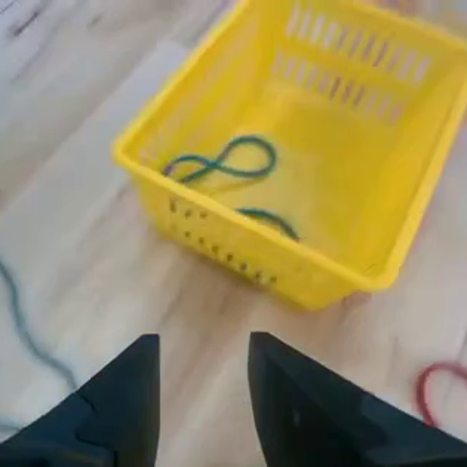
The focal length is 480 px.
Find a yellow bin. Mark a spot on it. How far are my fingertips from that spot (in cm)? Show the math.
Where the fingertips would meet: pixel (209, 356), depth ≈ 11.0 cm
Yellow bin: pixel (331, 76), depth ≈ 26.9 cm
Forward = object depth - fingertip depth = 26.9 - 11.0 = 15.9 cm
Right of the fingertips ≈ 8.3 cm
Down from the fingertips ≈ -12.9 cm
Straight-line distance = √(forward² + right² + down²) = √(15.9² + 8.3² + (-12.9)²) = 22.1 cm
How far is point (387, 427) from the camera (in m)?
0.065
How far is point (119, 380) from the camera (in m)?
0.081
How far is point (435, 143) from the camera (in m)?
0.202
